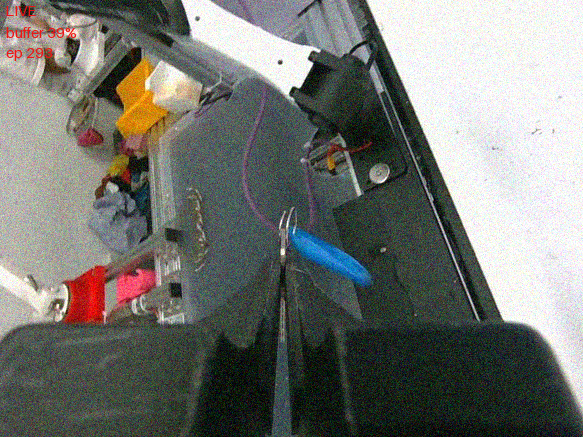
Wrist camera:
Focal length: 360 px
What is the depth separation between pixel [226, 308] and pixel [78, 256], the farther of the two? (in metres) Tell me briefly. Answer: Roughly 2.086m farther from the camera.
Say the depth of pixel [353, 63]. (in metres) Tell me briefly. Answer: About 0.410m.
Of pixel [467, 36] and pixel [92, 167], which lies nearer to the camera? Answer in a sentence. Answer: Pixel [467, 36] is closer.
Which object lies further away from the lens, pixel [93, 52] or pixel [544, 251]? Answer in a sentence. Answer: That's pixel [93, 52].
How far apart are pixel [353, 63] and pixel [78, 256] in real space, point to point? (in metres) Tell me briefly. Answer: Looks like 2.270m.
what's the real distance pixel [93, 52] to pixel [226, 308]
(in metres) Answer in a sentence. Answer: That's roughly 1.360m.
